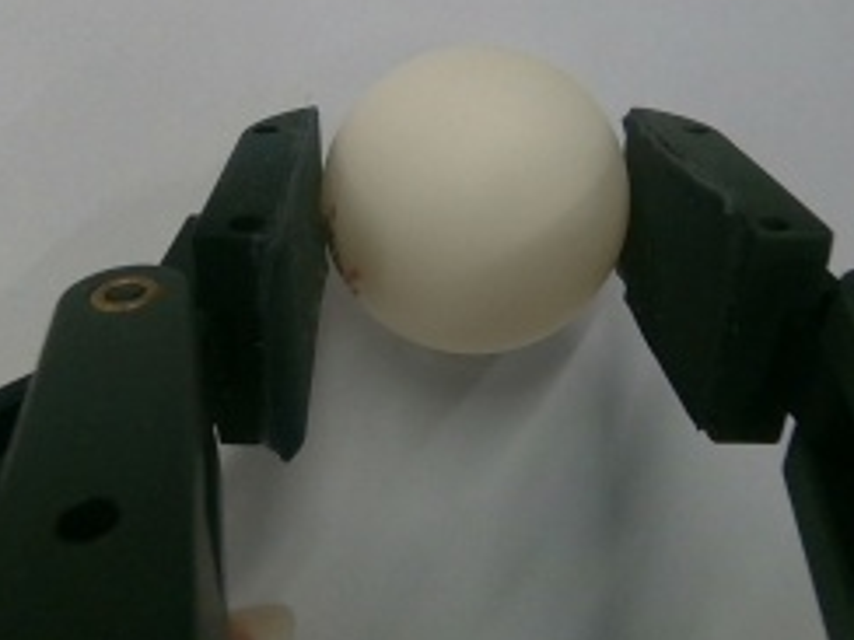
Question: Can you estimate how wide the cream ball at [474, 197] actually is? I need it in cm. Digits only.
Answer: 3

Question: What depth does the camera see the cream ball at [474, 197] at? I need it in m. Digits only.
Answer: 0.08

